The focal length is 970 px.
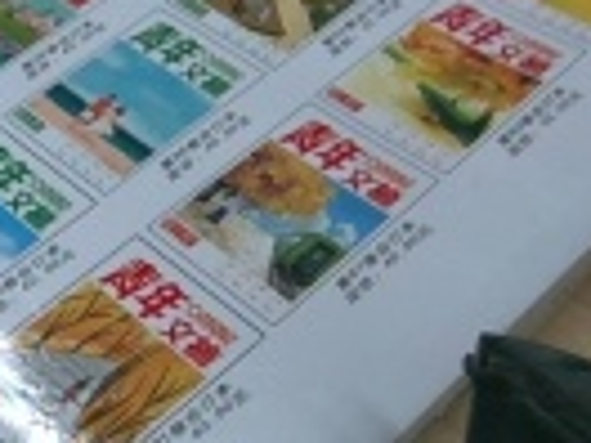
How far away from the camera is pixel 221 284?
13.6cm

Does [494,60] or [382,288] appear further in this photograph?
[494,60]

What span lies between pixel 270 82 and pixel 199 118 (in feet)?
0.044

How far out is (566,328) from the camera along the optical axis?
0.502 feet

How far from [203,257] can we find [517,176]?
0.153 ft

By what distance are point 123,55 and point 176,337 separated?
5.5cm

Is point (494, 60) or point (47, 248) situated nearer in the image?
point (47, 248)

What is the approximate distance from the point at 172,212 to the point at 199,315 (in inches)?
0.73

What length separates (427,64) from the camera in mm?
163

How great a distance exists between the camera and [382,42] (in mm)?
166

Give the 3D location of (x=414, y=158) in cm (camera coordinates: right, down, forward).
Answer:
(1.7, -0.9, 15.1)

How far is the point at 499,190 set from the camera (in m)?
0.147

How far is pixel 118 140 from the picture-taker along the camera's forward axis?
152 millimetres

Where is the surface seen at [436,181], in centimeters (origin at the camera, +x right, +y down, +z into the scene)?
(2.0, -0.5, 14.8)

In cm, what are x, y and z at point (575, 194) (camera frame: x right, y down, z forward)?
(3.8, -0.3, 14.7)

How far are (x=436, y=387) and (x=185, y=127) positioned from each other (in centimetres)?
5.6

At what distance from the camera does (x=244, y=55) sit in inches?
6.44

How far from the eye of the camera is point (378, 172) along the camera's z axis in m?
0.149

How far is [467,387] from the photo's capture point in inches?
5.36

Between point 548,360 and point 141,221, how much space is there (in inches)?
2.67
